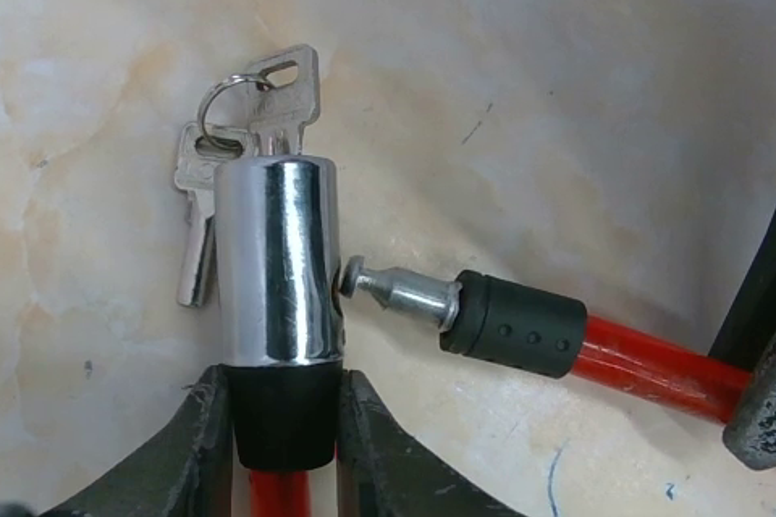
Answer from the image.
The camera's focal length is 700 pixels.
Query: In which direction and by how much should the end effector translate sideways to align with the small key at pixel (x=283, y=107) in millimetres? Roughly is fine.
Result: Left 1 mm
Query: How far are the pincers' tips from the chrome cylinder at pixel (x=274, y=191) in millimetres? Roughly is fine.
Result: 44 mm
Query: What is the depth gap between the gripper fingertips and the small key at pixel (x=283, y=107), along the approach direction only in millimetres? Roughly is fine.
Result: 48 mm
